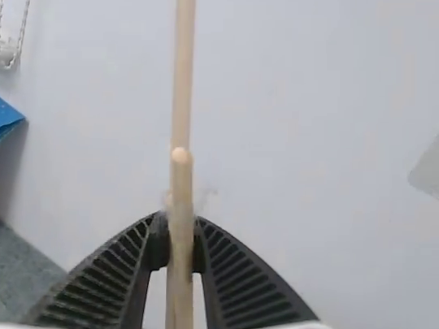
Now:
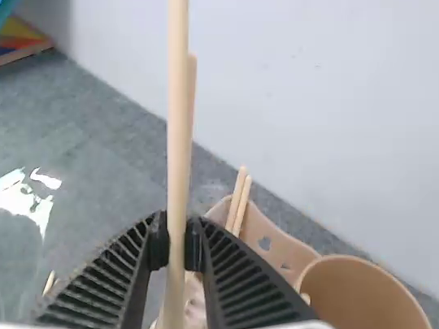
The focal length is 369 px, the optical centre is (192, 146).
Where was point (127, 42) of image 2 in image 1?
[66, 214]
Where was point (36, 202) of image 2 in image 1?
out of view
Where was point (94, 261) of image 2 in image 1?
on the gripper
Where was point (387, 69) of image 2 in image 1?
[293, 253]
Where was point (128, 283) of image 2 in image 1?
on the gripper
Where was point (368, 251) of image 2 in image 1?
out of view
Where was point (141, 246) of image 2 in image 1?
on the gripper
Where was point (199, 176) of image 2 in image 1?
out of view
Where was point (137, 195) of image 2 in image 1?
out of view
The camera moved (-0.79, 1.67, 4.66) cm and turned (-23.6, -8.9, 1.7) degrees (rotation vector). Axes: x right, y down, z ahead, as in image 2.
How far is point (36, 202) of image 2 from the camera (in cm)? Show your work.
In image 1: out of view, so can't triangulate
Estimated depth ≈ 40.3 cm
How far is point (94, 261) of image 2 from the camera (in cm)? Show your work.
In image 1: it moves with the camera, so can't triangulate
Estimated depth ≈ 9.8 cm
